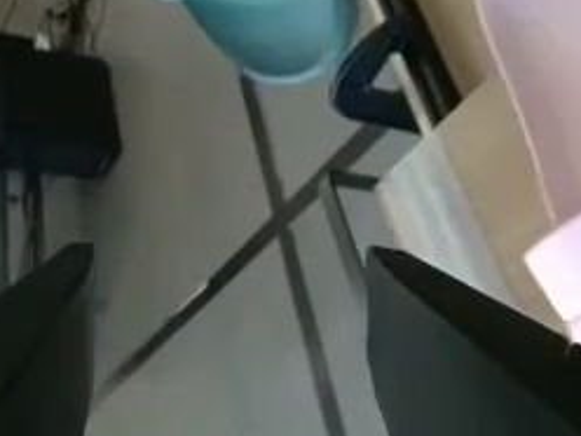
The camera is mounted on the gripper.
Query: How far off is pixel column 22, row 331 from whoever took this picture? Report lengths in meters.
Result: Depth: 0.073 meters.
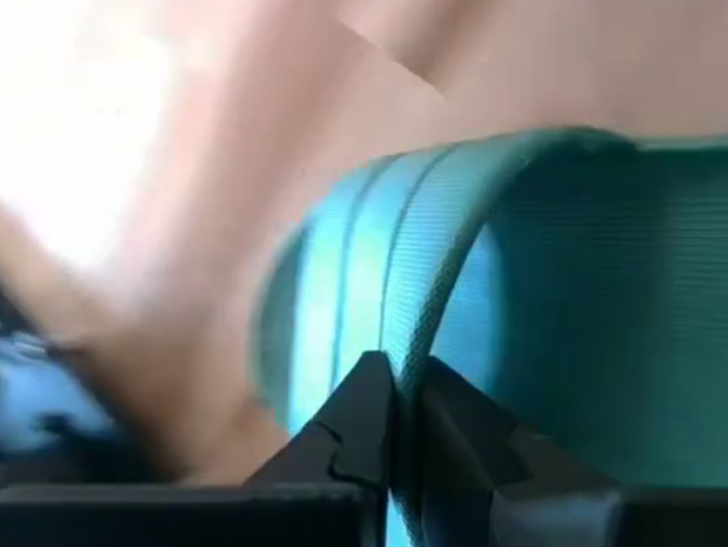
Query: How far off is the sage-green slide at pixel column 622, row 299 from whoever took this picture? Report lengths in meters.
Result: Depth: 0.141 meters.
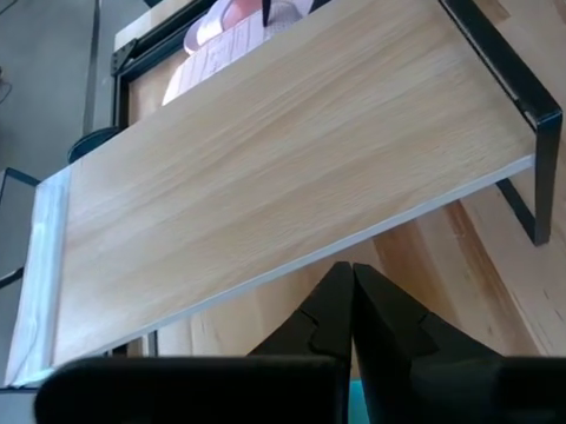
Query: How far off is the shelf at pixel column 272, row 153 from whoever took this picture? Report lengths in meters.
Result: Depth: 0.266 meters.
